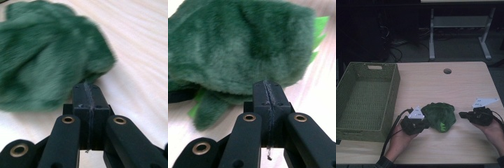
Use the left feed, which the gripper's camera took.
Query: In this image, which is closer: the point at x=130, y=63 or the toy at pixel x=33, y=59?
Result: the toy at pixel x=33, y=59
Query: In this image, which is closer: the point at x=4, y=124 or the point at x=85, y=15?
Result: the point at x=4, y=124
Query: In this image, which is closer: the point at x=51, y=70 or the point at x=162, y=96?
Result: the point at x=51, y=70
Query: Please report the distance between the lens and the point at x=45, y=113.
Result: 168 millimeters
Query: Work out how far the point at x=25, y=126 is from the camera's viewpoint.
Result: 160 millimeters
Query: how far apart the toy at pixel x=33, y=59 and the point at x=45, y=113
Result: 64 millimeters
